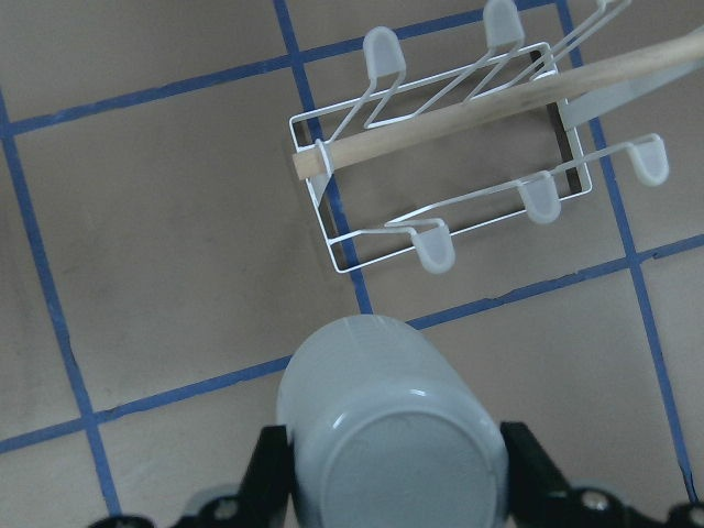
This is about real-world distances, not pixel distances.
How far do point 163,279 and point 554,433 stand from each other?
35.7 cm

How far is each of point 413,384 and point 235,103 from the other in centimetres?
34.3

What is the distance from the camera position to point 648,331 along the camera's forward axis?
1.473 feet

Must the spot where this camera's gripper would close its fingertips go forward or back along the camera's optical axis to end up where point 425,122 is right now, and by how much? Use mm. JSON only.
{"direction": "forward", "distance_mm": 96}

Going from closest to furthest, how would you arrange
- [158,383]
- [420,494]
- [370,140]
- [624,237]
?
[420,494]
[370,140]
[158,383]
[624,237]

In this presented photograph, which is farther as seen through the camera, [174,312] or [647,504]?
[647,504]

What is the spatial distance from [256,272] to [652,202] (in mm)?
351

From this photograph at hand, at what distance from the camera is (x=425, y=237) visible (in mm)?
271

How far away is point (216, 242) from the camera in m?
0.42

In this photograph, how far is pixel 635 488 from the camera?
1.473ft

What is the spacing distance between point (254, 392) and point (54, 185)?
0.23 meters

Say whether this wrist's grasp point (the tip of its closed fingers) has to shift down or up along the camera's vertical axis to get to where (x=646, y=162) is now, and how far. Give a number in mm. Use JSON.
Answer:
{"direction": "up", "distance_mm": 115}

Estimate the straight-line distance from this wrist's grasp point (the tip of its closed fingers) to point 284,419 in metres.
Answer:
0.04

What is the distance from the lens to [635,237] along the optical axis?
449 millimetres

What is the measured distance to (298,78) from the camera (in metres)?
0.42

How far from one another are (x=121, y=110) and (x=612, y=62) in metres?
0.35

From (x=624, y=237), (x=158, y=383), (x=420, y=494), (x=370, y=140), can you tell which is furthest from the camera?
(x=624, y=237)

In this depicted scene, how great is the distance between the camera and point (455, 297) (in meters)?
0.43

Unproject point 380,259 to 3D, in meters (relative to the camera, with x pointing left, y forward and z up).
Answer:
(-0.018, 0.425, 0.002)

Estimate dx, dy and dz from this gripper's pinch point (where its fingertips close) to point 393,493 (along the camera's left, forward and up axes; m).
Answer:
(0.001, -0.023, -0.003)

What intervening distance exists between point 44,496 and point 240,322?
0.21 metres

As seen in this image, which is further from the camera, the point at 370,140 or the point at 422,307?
the point at 422,307

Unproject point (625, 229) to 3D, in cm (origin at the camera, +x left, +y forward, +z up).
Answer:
(-23.5, 44.7, 2.8)

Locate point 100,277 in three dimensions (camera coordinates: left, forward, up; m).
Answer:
(0.207, 0.408, -0.014)

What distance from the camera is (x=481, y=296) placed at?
1.432 ft

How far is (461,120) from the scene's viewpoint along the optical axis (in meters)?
0.26
